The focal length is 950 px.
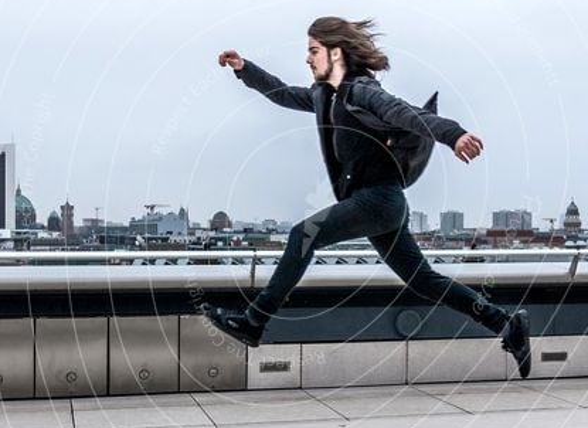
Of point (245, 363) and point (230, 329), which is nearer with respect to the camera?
point (230, 329)

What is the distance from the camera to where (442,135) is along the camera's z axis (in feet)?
15.5

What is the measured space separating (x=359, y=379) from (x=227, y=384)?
1.16 m

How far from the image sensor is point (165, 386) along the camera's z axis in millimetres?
7690

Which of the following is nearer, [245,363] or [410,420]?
[410,420]

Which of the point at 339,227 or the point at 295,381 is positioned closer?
the point at 339,227

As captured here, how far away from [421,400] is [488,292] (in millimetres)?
1426

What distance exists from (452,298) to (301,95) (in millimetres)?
1598

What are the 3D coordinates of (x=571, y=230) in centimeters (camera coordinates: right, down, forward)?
(245, 14, 830)

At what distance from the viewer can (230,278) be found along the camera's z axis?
7.95 meters

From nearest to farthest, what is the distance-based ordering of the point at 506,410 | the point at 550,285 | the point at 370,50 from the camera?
1. the point at 370,50
2. the point at 506,410
3. the point at 550,285

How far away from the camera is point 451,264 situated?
31.5 ft

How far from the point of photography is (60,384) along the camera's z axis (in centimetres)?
741

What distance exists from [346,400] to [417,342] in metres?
1.19

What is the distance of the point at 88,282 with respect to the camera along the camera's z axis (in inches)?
295

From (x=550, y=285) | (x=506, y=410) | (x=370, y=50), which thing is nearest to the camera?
(x=370, y=50)

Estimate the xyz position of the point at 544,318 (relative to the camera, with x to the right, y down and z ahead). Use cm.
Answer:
(231, 96, 861)

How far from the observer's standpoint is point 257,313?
587 cm

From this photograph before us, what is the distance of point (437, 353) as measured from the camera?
8324mm

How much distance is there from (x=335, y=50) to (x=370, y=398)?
3168 mm

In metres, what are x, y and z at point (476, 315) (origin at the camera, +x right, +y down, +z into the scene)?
(1.16, 0.64, 5.97)

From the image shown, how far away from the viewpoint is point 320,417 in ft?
21.7

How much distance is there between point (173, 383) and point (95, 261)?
118 centimetres
